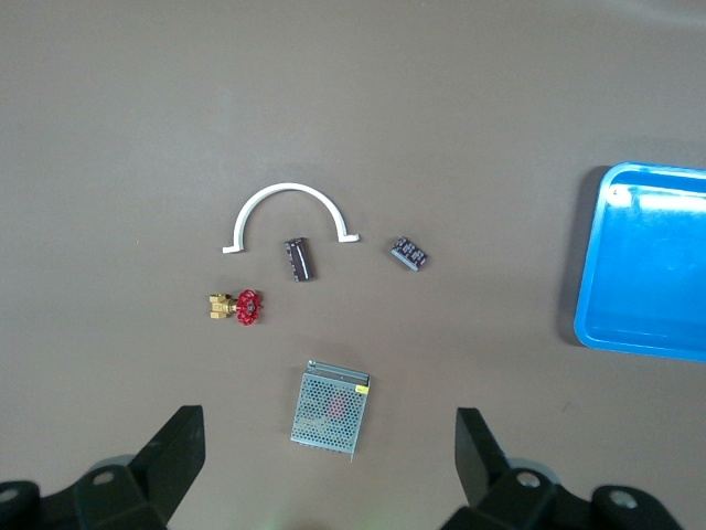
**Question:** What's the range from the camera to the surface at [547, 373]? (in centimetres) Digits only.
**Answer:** 65.0

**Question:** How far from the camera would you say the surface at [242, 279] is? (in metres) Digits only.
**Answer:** 0.656

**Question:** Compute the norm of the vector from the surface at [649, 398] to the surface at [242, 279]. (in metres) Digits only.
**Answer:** 0.648

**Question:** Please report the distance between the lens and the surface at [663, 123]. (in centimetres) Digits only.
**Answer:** 59.7

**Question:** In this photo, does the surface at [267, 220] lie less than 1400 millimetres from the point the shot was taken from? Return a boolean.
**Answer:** true

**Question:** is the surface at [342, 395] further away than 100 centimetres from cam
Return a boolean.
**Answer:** false

